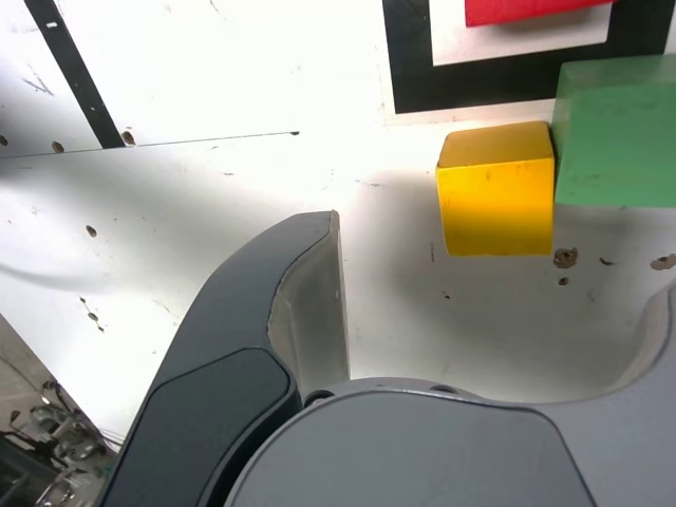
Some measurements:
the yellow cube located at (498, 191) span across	40 mm
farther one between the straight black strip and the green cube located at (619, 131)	the straight black strip
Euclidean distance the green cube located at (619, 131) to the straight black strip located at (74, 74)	268 mm
